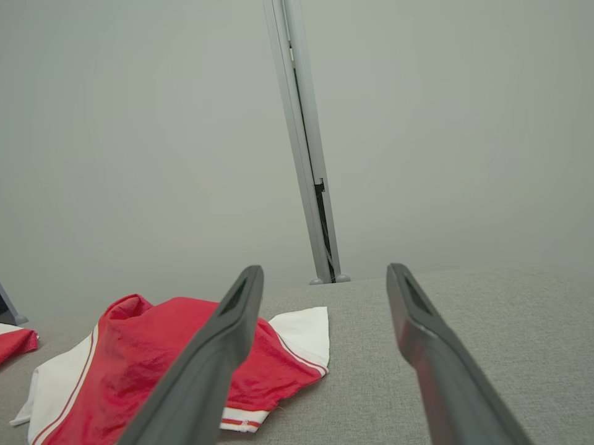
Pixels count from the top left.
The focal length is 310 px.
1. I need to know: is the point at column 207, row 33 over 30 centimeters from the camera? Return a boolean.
true
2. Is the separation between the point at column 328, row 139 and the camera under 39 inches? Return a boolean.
true
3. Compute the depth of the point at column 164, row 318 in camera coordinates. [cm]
Maybe 29.5 centimeters.
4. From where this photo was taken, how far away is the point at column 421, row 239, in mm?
It's roughly 738 millimeters from the lens.
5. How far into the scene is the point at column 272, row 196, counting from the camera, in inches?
The camera is 30.0 inches from the point at column 272, row 196.
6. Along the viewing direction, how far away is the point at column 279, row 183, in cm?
The point at column 279, row 183 sits about 74.9 centimeters away.
